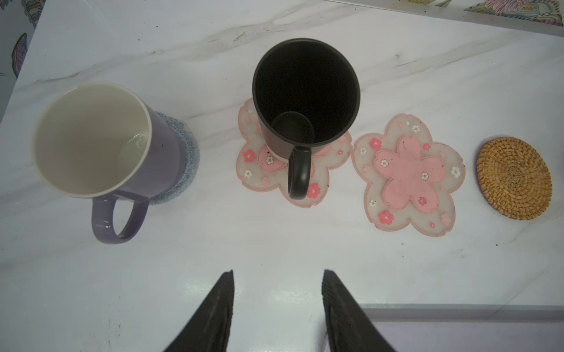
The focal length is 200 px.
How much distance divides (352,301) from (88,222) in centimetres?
28.5

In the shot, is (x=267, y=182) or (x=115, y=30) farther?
(x=115, y=30)

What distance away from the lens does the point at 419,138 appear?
0.881 feet

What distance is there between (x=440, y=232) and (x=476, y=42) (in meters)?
0.286

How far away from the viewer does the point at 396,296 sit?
23.1cm

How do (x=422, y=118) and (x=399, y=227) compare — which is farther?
(x=422, y=118)

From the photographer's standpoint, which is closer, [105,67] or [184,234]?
[184,234]

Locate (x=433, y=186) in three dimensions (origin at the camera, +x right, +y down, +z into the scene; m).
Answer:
(0.201, 0.018, 0.257)

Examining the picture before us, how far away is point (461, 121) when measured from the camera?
0.279m

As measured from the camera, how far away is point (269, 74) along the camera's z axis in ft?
0.578

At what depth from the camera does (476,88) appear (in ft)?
0.954

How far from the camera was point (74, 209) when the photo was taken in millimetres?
225

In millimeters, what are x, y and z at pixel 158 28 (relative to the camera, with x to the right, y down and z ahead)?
(-167, -186, 273)

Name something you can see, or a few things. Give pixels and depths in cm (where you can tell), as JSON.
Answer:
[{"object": "black mug", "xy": [305, 89]}, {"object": "grey-blue knitted coaster", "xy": [189, 152], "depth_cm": 24.1}, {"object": "lavender mug", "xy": [92, 137]}, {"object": "outer pink flower coaster", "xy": [253, 171], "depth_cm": 24.6}]

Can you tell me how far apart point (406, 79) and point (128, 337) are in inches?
17.86

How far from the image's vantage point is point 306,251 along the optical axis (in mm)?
233

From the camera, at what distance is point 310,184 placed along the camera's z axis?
9.71 inches

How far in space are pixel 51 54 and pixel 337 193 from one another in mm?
405
